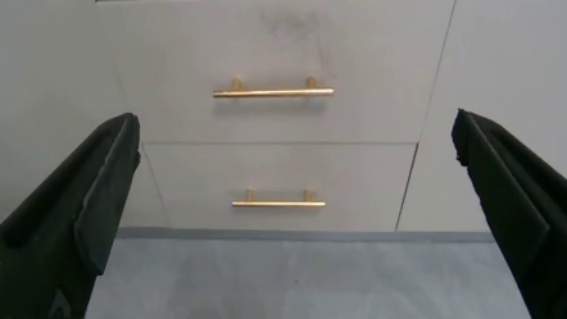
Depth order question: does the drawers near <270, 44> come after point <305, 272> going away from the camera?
Nope

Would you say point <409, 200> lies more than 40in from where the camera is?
Nope

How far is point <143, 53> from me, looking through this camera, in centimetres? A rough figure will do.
51cm

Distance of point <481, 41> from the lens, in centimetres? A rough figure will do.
52cm

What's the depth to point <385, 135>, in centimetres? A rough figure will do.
63cm

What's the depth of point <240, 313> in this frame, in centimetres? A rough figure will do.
78cm

